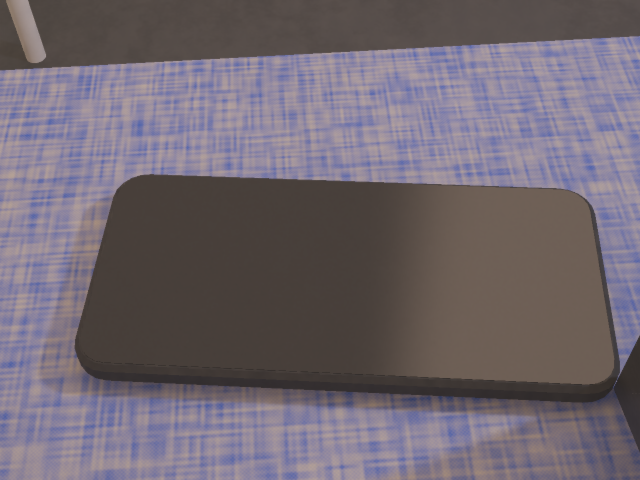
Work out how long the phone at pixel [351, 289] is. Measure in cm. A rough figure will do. 15
